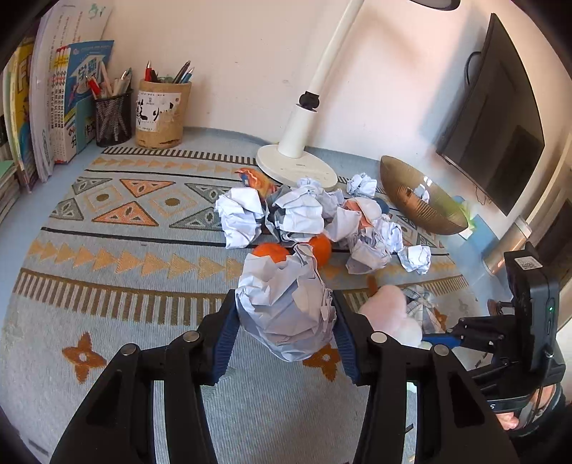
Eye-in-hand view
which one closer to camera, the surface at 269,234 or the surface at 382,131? The surface at 269,234
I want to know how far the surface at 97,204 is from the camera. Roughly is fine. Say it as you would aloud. Nineteen centimetres
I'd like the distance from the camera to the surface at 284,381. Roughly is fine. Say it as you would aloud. Fourteen centimetres
